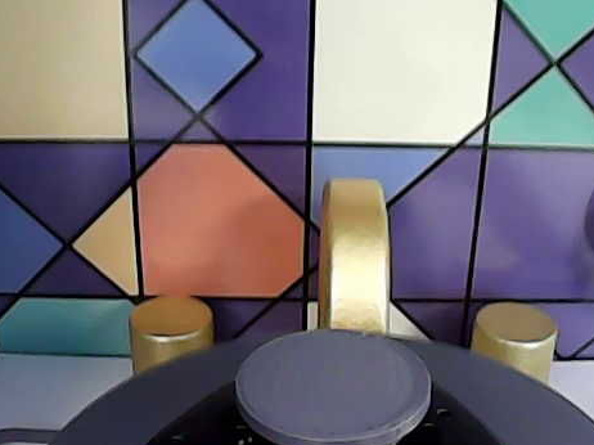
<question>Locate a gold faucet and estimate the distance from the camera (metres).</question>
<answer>column 354, row 256, 0.218 m</answer>
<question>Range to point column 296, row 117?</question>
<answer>0.273 m</answer>
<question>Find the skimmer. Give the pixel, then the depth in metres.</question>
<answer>I don't see any skimmer in this image.</answer>
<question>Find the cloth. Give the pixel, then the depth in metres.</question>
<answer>I can't find the cloth in this picture.</answer>
